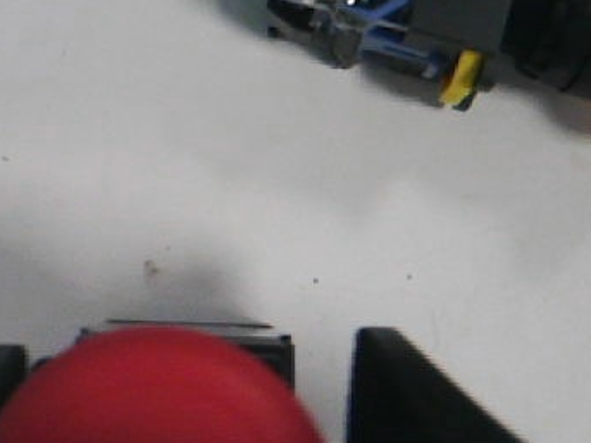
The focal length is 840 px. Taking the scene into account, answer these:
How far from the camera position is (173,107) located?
16.5cm

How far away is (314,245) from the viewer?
166 millimetres

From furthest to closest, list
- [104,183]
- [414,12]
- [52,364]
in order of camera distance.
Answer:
[104,183]
[414,12]
[52,364]

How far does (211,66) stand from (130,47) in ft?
0.06

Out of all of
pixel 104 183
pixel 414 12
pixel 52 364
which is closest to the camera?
pixel 52 364

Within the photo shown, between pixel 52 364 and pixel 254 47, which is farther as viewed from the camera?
pixel 254 47

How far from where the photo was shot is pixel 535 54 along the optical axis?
0.15 meters

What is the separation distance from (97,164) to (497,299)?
3.19 inches

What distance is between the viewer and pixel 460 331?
0.549 feet

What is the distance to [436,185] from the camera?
0.550 ft

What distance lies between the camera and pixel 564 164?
16.9cm

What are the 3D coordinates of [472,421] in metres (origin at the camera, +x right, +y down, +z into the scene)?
(0.017, 0.019, 0.088)

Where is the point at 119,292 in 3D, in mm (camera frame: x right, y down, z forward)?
(-34, 14, 164)

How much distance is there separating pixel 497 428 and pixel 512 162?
0.09 m

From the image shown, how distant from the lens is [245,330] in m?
0.17

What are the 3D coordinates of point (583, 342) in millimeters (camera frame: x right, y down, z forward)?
(53, 22, 169)

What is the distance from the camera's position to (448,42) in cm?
13.9

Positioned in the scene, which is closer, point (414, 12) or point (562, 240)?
point (414, 12)

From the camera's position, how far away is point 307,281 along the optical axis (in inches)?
6.54

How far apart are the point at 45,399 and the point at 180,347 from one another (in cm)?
1.5

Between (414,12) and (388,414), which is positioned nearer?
(388,414)

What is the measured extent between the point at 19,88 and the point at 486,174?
94 millimetres
